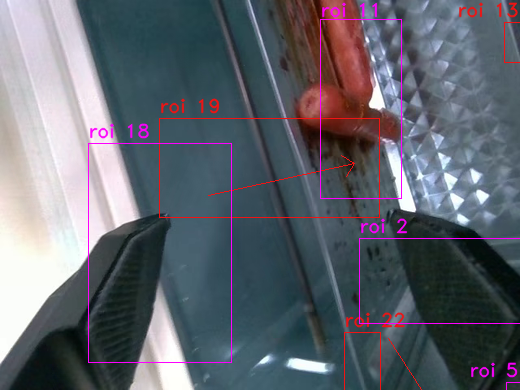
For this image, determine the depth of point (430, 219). about 8.5 centimetres
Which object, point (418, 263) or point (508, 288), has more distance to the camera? point (418, 263)
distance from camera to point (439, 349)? about 7.4 centimetres
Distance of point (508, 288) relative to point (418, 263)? about 2.4 centimetres
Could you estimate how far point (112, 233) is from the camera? about 7.6 centimetres
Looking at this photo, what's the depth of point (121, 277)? about 6.8 centimetres
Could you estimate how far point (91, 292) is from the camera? about 6.1 centimetres
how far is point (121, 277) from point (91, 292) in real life about 0.7 centimetres
